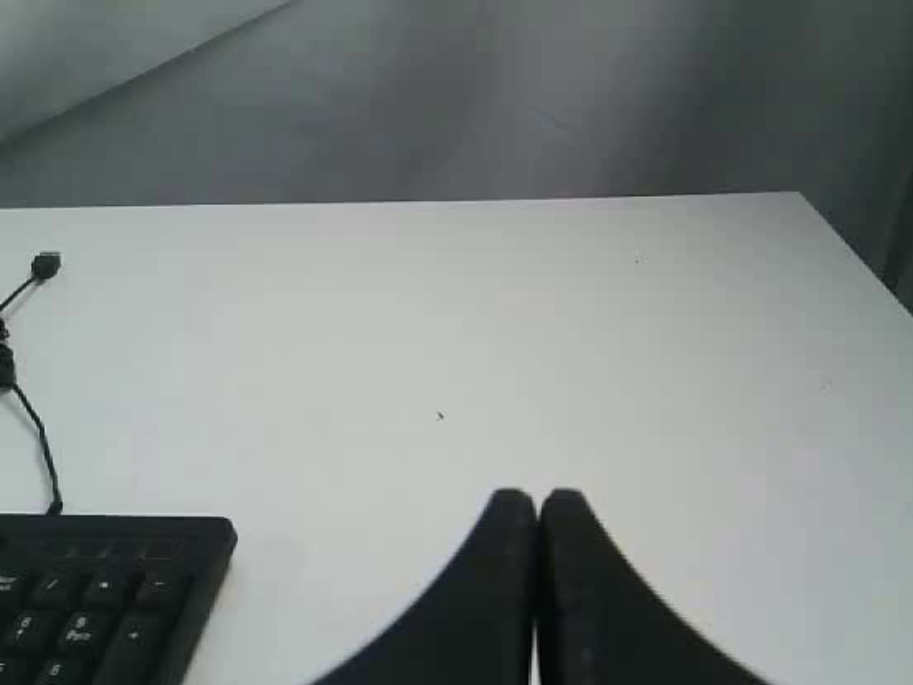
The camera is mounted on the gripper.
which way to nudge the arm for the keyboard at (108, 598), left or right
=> left
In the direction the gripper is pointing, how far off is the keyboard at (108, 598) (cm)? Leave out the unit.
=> 15.7
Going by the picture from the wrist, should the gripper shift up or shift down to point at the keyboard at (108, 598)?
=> down
